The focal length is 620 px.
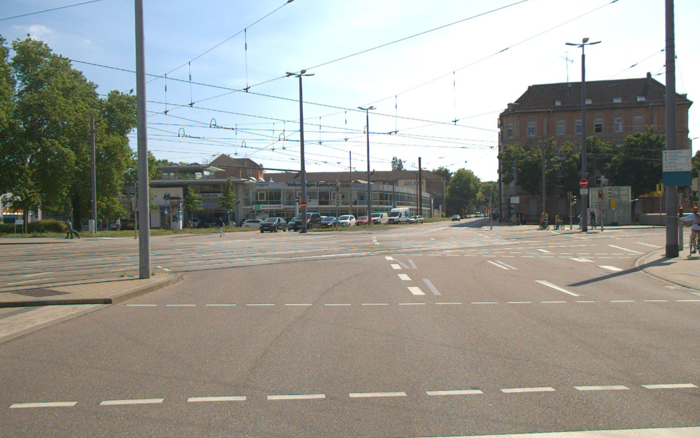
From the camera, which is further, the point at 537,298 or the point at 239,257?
the point at 239,257

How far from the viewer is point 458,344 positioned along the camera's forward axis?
7.65 m

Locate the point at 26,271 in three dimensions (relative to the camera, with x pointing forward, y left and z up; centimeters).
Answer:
(1892, 988, -151)

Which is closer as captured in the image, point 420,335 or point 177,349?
point 177,349

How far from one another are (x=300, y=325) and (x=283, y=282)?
6.00 metres

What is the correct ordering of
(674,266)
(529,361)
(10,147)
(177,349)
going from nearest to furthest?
1. (529,361)
2. (177,349)
3. (674,266)
4. (10,147)

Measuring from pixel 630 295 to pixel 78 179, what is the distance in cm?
6669

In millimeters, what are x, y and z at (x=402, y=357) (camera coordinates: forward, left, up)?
(6878, -582, -1474)

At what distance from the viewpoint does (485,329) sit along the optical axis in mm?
8602

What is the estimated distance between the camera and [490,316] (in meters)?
9.80

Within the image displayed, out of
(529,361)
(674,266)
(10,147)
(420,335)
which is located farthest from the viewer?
(10,147)

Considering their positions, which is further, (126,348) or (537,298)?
(537,298)

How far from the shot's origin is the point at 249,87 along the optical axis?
20.6 m

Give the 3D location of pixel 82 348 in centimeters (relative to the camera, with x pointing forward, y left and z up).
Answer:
(731, 316, -146)

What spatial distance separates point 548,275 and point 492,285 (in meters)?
3.17

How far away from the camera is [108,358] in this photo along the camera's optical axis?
6803mm

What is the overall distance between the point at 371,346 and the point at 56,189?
64657 millimetres

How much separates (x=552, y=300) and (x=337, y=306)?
4.21 metres

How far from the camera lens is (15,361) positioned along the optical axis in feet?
21.8

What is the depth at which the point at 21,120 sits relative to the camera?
200 feet

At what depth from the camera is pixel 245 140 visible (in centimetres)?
3178

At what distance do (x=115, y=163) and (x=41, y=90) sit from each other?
1062cm

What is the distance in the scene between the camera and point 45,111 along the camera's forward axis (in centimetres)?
6124
